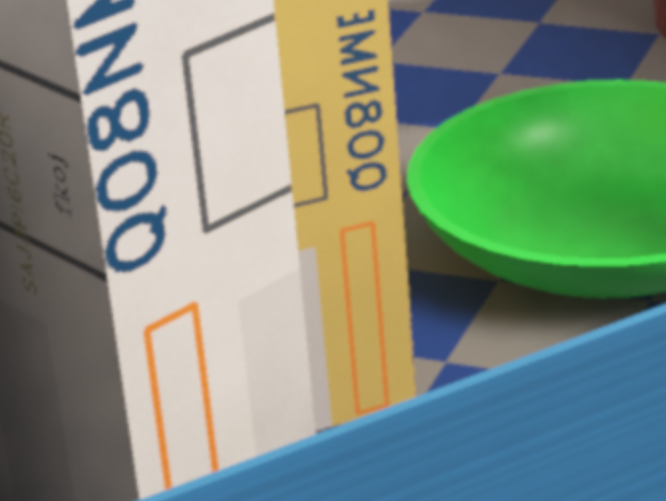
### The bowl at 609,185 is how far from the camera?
54.0cm.

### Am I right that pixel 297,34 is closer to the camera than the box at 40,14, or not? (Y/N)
N.

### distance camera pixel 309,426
39.8cm.

